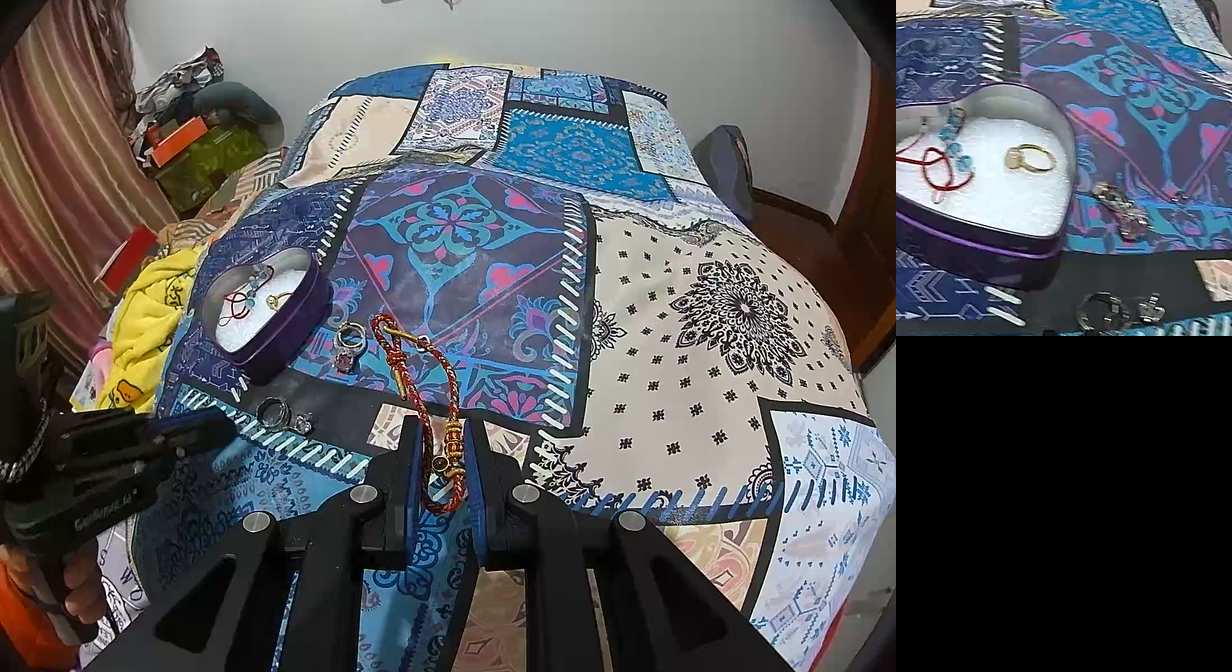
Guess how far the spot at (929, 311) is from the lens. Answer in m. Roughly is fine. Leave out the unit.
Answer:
0.12
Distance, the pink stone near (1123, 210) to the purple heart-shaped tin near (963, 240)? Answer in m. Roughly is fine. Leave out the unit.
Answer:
0.10
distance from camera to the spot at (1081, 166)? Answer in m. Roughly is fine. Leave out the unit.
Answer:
0.21
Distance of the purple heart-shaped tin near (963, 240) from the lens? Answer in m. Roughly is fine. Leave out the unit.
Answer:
0.12
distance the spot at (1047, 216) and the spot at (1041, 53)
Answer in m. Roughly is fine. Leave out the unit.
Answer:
0.16
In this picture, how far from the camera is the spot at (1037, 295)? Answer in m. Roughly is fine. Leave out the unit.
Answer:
0.14
